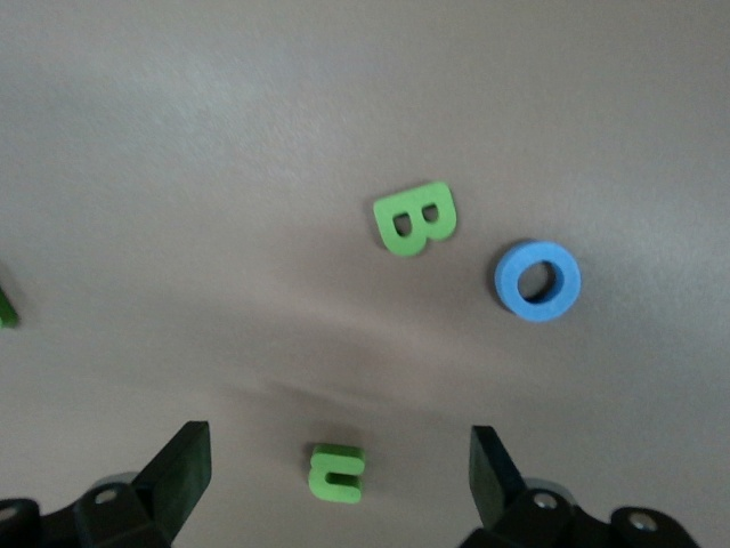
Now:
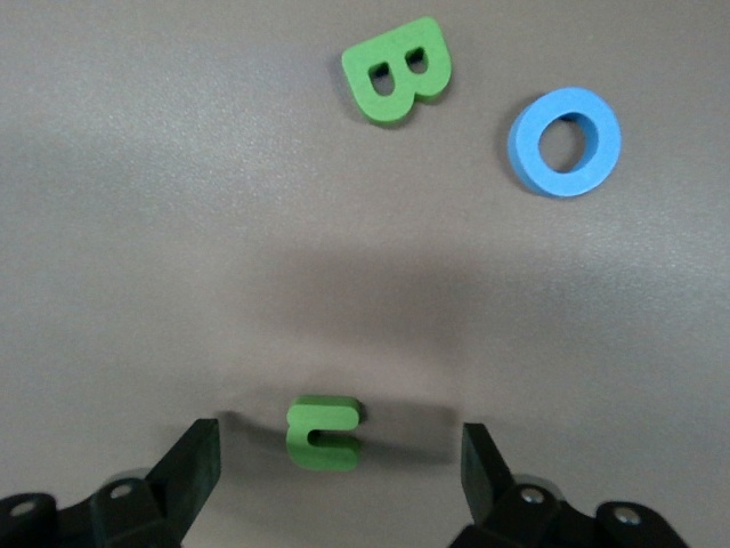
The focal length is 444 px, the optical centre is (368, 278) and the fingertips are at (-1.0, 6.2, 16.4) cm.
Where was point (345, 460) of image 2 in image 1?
[351, 495]
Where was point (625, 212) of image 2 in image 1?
[579, 337]
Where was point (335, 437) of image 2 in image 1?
[346, 478]
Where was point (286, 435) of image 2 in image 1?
[309, 474]
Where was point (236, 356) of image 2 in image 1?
[266, 415]
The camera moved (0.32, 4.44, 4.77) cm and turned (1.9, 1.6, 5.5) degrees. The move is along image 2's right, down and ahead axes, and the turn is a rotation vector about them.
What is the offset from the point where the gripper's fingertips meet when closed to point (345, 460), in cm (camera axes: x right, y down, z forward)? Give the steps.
Same point in image 1: (351, 495)
Lens distortion: small
With the camera's turn undone = (351, 495) rotated by (-1.9, -1.6, -5.5) degrees = (360, 515)
Shift in y = 515 - 460 = 55 px
Pixels from centre = 515 - 278 = 237 px
Depth = (focal length * move down - pixels from centre * move ahead) / shift = (444 * 4.44 - 237 * 4.77) / 55 = (1971.36 - 1130.49) / 55 = 840.87 / 55 = 15.3 cm
Right of the camera = (x - centre x) * depth / focal length = (345 - 368) * 15.3 / 444 = -0.8 cm
Down from the camera = (y - centre y) * depth / focal length = (460 - 278) * 15.3 / 444 = 6.3 cm
From the fingertips = (right, down, depth) - fingertips = (-0.8, 6.3, 15.3) - (-1.0, 6.2, 16.4) = (0.2, 0.1, -1.1) cm
Between the fingers? yes
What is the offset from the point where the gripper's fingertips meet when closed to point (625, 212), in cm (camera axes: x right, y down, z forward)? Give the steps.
Same point in image 1: (579, 337)
Lens distortion: small
With the camera's turn undone = (579, 337) rotated by (-1.9, -1.6, -5.5) degrees = (570, 331)
Shift in y = 331 - 212 = 119 px
Pixels from centre = 331 - 278 = 53 px
Depth = (focal length * move down - pixels from centre * move ahead) / shift = (444 * 4.44 - 53 * 4.77) / 119 = (1971.36 - 252.81) / 119 = 1718.55 / 119 = 14.4 cm
Right of the camera = (x - centre x) * depth / focal length = (625 - 368) * 14.4 / 444 = 8.3 cm
Down from the camera = (y - centre y) * depth / focal length = (212 - 278) * 14.4 / 444 = -2.1 cm
From the fingertips = (right, down, depth) - fingertips = (8.3, -2.1, 14.4) - (-1.0, 6.2, 16.4) = (9.3, -8.3, -2.0) cm
Between the fingers? no
